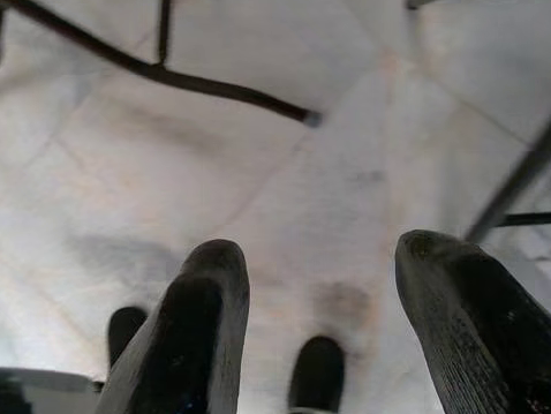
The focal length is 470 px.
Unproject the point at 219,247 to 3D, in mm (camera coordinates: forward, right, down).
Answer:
(98, -12, 9)

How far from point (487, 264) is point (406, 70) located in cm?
69.0

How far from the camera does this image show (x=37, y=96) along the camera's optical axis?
76.8 cm

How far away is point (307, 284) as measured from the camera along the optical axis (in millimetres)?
668

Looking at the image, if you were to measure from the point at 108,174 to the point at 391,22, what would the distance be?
50.3cm

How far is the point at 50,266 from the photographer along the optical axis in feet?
2.316

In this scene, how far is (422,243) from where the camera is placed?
0.317ft

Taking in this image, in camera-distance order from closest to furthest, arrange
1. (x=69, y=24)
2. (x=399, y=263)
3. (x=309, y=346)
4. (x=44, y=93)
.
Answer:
(x=399, y=263) → (x=69, y=24) → (x=309, y=346) → (x=44, y=93)

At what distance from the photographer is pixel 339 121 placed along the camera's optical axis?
703 mm

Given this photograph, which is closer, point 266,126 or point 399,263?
point 399,263

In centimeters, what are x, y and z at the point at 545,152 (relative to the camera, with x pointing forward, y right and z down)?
(37.8, 22.1, -4.4)

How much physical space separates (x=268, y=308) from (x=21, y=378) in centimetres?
35.1

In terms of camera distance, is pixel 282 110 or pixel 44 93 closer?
pixel 282 110

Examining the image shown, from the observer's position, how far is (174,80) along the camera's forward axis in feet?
1.956

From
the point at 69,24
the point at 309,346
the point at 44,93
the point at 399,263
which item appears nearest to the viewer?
the point at 399,263

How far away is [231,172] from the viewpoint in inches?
27.69

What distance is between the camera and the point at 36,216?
72.4 cm

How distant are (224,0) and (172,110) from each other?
224 mm

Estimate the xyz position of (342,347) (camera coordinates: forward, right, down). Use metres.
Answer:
(0.651, 0.094, 0.197)

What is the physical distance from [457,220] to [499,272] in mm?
632

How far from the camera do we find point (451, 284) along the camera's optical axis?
2.92 inches

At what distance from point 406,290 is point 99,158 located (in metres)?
0.703
